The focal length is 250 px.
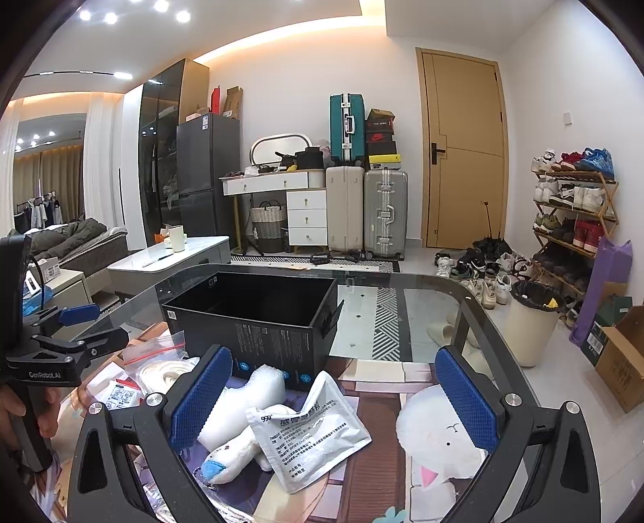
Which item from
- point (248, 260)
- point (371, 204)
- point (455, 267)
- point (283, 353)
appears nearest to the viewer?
point (283, 353)

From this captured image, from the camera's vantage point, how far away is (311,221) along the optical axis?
1960 mm

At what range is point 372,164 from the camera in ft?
5.82

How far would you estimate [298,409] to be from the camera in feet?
0.63

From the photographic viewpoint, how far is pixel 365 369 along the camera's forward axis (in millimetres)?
240

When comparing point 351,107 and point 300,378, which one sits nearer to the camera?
point 300,378

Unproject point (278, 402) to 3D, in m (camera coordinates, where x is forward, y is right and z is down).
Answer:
(0.184, -0.046, 0.103)

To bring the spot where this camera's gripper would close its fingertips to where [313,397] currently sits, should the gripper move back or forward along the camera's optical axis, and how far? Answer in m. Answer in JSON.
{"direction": "forward", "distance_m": 0.033}

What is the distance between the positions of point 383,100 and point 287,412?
2.44 metres

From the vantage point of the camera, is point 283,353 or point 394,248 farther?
point 394,248

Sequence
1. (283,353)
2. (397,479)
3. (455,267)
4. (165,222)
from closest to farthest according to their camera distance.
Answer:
(397,479), (283,353), (455,267), (165,222)

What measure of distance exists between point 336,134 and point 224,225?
4.298 feet

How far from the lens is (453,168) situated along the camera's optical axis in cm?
192.7

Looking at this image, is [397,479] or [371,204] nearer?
[397,479]

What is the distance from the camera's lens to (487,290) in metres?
1.13

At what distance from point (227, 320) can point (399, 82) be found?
2483 mm

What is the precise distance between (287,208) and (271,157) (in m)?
0.66

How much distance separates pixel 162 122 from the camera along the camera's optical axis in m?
1.80

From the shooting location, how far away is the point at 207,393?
0.08m

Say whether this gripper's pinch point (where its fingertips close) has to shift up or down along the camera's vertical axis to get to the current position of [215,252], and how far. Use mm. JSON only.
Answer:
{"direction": "up", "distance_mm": 175}

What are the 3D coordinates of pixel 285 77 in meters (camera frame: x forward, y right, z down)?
(1.839, -0.489, -2.029)

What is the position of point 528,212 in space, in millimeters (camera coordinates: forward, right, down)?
(1566, 1650, -563)

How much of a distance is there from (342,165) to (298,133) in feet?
2.37

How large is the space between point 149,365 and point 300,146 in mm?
2290

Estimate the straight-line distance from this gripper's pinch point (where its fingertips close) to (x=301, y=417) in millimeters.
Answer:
65

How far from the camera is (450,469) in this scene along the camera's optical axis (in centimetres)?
12.4

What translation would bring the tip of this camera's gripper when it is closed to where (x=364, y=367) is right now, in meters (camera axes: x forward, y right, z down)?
(0.115, 0.030, 0.055)
